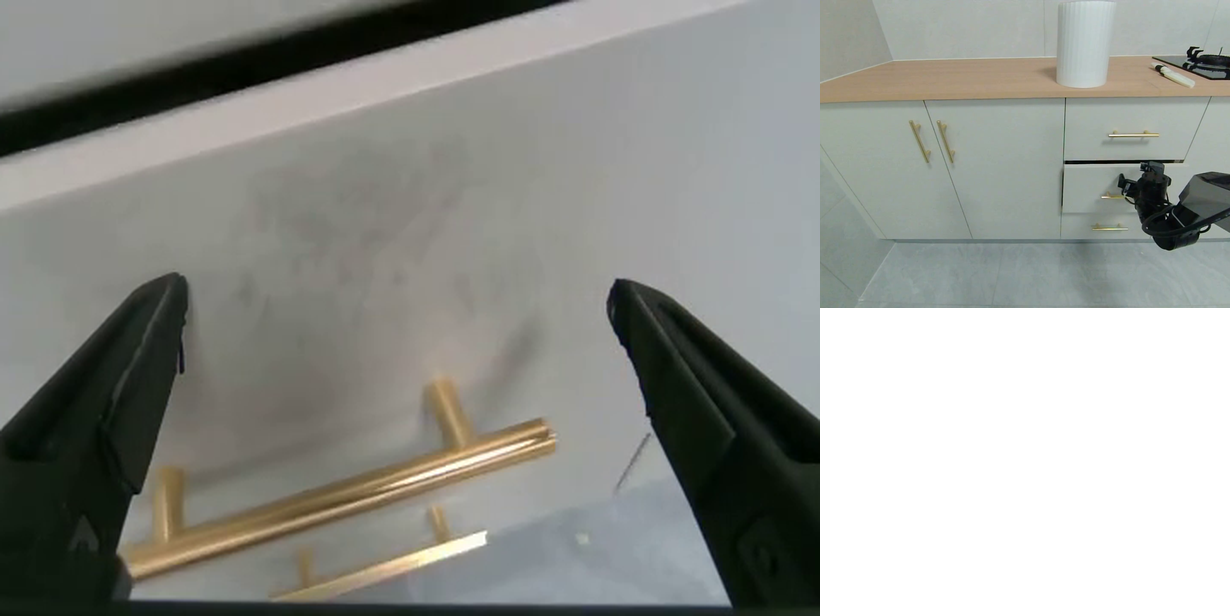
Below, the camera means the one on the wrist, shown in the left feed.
Depth to point (55, 110), please. Measure in cm. Digits only. 14
Depth to point (202, 69), please. Measure in cm. Digits only. 15
Depth to point (79, 115), please. Measure in cm. Digits only. 14
Depth to point (689, 545), please. Measure in cm. Digits only. 56
Depth to point (32, 96), please. Measure in cm. Digits only. 14
